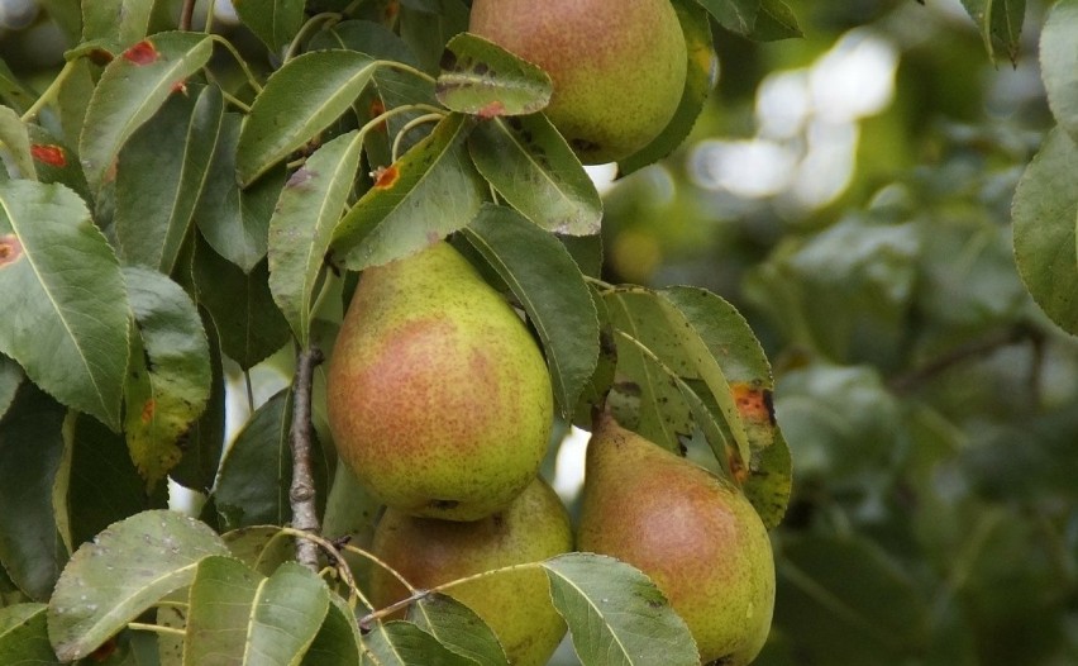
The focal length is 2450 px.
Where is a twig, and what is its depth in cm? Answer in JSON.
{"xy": [304, 458], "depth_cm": 79.2}
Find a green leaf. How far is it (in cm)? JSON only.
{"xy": [162, 371], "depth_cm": 78.3}
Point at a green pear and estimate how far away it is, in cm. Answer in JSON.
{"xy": [438, 389], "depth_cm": 74.0}
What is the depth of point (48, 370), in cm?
73.7
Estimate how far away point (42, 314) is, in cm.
74.2
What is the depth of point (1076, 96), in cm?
75.7
